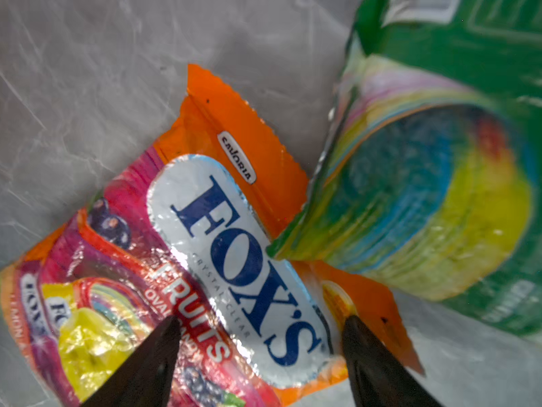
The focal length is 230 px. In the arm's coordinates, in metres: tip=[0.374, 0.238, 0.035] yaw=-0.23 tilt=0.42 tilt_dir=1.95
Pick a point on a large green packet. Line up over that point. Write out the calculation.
Large green packet: pixel (450, 207)
Going straight down, the gripper lands at: (262, 329)
Gap right in the picture: about 0.053 m
Gap up in the picture: about 0.053 m
Picture right, in the arm's axes = (cos(yaw), sin(yaw)) = (cos(-0.23), sin(-0.23)) = (0.974, -0.228)
Picture up, in the arm's axes = (-sin(yaw), cos(yaw)) = (0.228, 0.974)
Move = gap right * picture right + gap up * picture up = 0.053 * (0.974, -0.228) + 0.053 * (0.228, 0.974) = (0.064, 0.040) m
New position = tip + move = (0.374, 0.238) + (0.064, 0.040) = (0.438, 0.278) m
Length of the move = sqrt(0.064^2 + 0.040^2) = 0.075 m
Already lined up (within 0.02 m)? 0.075 >= 0.02, so no
